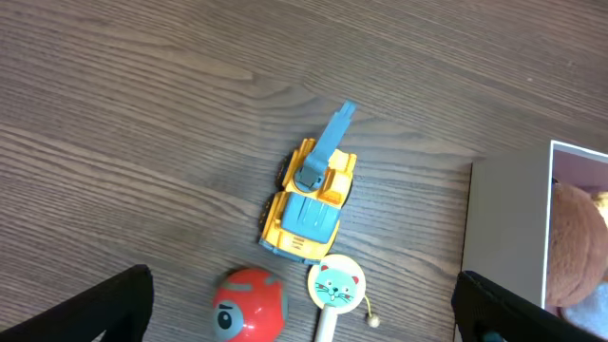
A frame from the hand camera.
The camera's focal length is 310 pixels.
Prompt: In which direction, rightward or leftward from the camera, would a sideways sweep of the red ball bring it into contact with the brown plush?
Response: rightward

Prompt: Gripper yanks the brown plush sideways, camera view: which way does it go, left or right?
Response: left

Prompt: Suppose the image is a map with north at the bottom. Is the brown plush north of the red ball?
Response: no

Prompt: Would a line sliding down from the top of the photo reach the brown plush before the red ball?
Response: yes

